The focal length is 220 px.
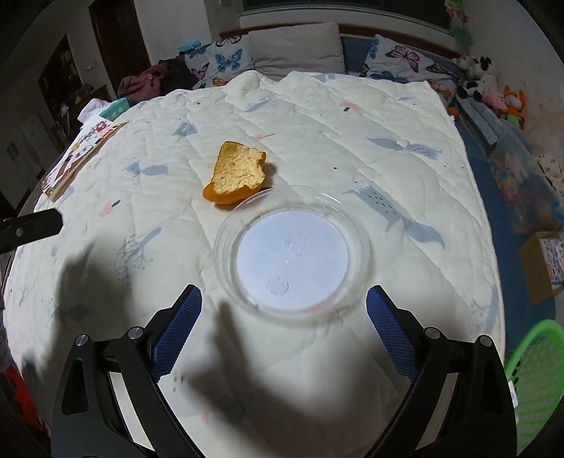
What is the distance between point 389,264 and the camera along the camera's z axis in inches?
5.20

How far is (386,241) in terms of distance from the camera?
0.464 ft

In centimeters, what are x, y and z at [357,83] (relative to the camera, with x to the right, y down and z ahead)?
(12.9, -25.2, 30.4)

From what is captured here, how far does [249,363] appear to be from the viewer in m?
0.105

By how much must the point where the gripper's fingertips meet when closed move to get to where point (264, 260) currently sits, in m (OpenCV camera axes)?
(-0.014, -0.014, 0.014)

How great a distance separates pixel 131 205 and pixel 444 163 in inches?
13.67

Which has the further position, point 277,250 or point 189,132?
point 189,132

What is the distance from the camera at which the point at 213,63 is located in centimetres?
114.9

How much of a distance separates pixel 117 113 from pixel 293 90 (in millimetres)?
534

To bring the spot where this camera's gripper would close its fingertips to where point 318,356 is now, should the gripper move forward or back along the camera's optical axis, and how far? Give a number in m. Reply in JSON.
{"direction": "back", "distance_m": 0.024}

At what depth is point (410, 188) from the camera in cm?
16.9

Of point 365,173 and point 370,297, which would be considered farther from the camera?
point 365,173

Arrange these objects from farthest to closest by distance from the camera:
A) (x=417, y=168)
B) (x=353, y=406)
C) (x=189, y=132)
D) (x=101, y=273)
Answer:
(x=189, y=132)
(x=417, y=168)
(x=101, y=273)
(x=353, y=406)

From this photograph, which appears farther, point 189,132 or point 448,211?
point 189,132

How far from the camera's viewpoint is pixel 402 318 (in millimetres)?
77

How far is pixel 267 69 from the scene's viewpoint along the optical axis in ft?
3.706

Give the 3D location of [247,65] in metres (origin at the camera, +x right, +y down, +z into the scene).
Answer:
(-0.246, -1.084, 1.149)

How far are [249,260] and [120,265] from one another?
12.2cm

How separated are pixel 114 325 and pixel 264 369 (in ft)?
0.403

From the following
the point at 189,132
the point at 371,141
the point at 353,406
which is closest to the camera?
the point at 353,406

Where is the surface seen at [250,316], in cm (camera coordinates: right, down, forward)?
(-2.0, 5.4, 12.2)

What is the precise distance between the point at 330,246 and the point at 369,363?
81 mm

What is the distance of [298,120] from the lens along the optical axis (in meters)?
0.250

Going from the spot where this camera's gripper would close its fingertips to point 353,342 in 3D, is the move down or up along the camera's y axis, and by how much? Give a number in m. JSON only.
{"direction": "down", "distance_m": 0.029}

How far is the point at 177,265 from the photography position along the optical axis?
146 millimetres

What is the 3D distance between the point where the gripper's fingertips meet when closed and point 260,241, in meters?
0.039

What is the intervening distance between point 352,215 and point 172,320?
5.36 inches
